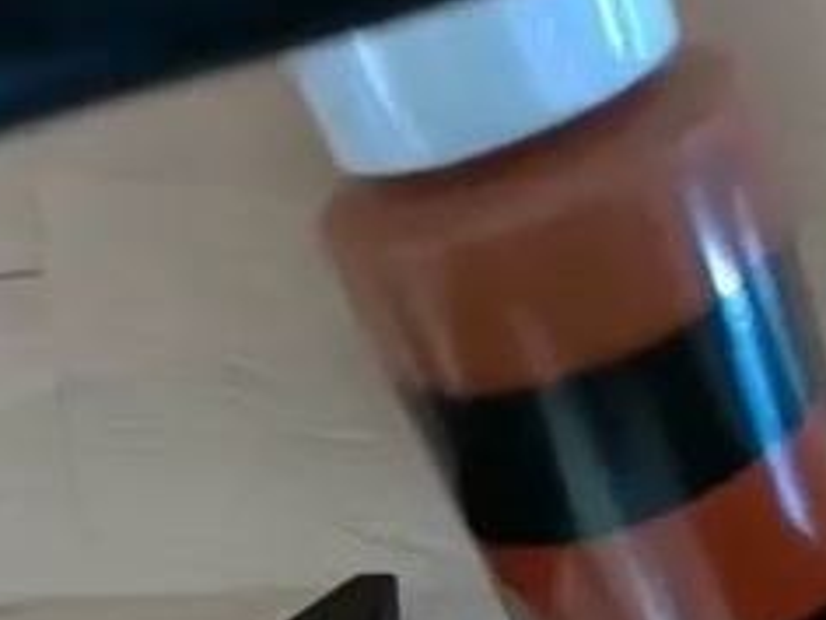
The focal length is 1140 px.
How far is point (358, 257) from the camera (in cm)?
8.5
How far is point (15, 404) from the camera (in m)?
0.113
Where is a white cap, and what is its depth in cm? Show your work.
Position in the image: (442, 85)
Endpoints: (321, 122), (673, 16)
Apparent size = √((673 - 321)² + (122 - 16)²) = 368 px
True size ≈ 2.7 cm
Depth = focal length · true size / apparent size = 1140 · 2.7 / 368 = 8.4 cm
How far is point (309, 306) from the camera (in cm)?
10.9
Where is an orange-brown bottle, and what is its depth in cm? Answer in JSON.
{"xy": [561, 218], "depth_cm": 7.8}
